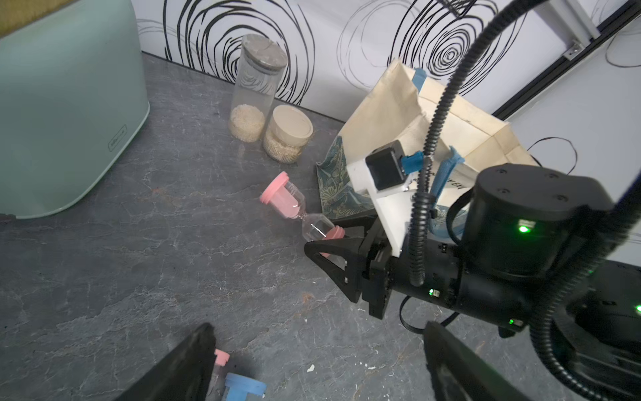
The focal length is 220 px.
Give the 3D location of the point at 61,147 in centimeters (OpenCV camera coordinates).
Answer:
(-24.3, -4.9, 21.2)

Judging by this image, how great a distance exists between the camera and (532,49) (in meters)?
0.581

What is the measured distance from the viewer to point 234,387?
0.727ft

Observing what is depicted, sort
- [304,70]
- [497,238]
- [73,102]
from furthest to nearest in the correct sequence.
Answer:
1. [304,70]
2. [73,102]
3. [497,238]

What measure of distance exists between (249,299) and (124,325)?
0.424 feet

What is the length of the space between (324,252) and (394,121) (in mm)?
195

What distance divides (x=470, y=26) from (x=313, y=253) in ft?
2.047

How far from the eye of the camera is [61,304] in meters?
0.220

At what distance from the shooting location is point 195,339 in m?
0.082

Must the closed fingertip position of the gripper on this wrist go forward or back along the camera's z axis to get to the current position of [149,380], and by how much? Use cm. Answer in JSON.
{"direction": "back", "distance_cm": 3.1}

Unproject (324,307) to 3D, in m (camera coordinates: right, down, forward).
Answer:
(0.010, 0.150, 0.341)

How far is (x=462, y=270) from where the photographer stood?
0.619ft

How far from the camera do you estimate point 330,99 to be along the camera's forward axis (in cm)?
62.0

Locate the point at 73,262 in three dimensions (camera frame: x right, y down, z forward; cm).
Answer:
(-26.3, 6.0, 23.9)

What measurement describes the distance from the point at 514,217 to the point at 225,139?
417 millimetres

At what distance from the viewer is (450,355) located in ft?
0.245

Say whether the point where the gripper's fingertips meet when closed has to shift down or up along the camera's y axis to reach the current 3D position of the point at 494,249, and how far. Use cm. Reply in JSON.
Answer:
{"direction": "up", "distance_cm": 2.0}

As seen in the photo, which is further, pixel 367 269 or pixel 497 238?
pixel 367 269

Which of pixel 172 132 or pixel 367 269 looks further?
pixel 172 132

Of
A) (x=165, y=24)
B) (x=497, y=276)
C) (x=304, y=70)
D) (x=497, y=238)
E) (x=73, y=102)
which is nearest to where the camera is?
(x=497, y=238)

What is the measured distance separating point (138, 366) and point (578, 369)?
0.365 meters

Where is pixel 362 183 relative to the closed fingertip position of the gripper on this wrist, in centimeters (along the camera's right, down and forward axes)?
(4.0, -6.7, 10.7)

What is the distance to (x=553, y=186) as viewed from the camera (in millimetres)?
144

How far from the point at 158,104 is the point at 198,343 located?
434 millimetres

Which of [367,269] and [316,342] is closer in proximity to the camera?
[367,269]

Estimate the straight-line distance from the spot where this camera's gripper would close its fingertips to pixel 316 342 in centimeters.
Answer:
25.2

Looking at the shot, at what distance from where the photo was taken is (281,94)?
582 millimetres
